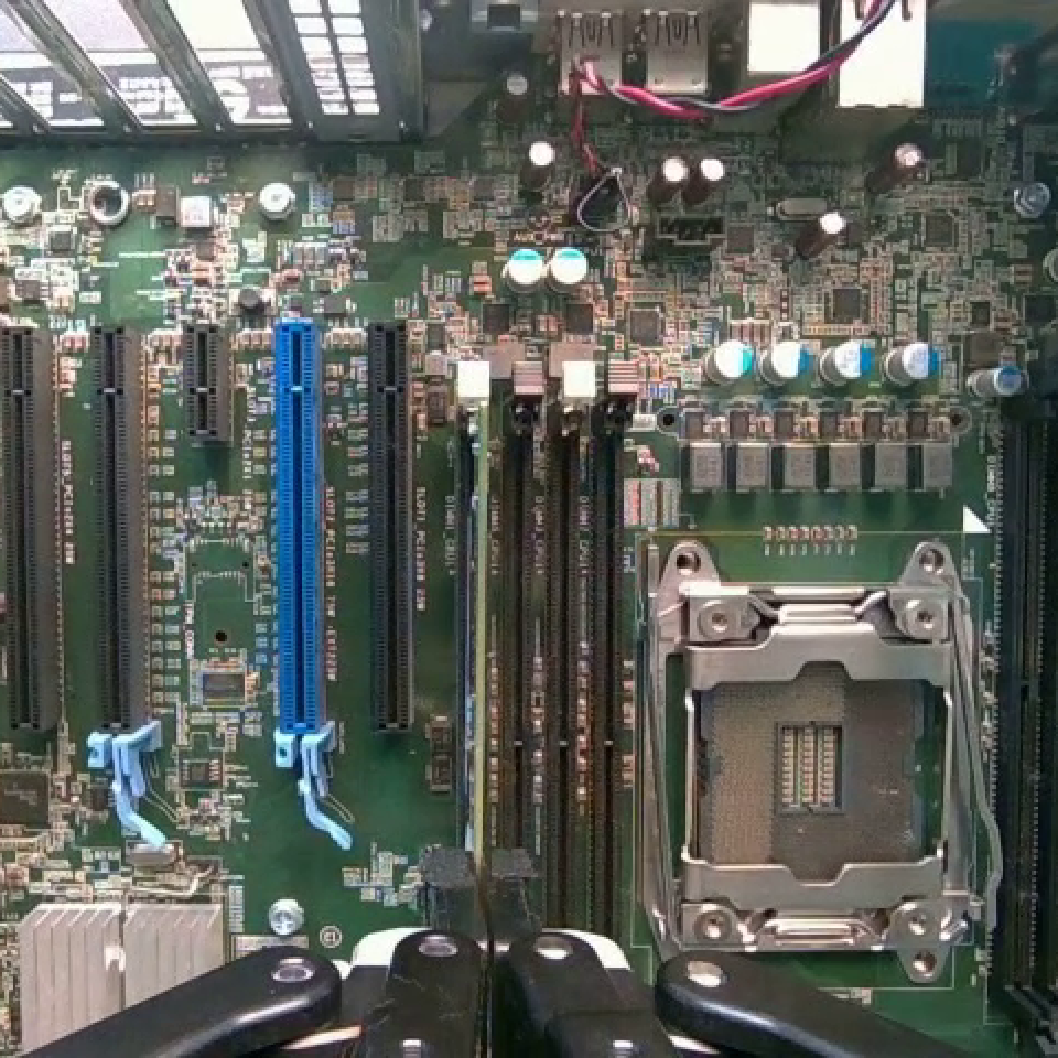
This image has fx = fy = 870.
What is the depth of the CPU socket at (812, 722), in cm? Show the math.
Physical span ~ 8.4 cm
Edge pixels: (811, 950), (814, 586)
Span in pixels = sqrt((814 - 811)**2 + (950 - 586)**2) = 364 px
Distance from the camera = focal length * physical span / span in pixels = 870 * 8.4 / 364 = 20.1 cm
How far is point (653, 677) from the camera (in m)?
0.20
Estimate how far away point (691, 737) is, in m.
0.20
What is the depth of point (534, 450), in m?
0.20
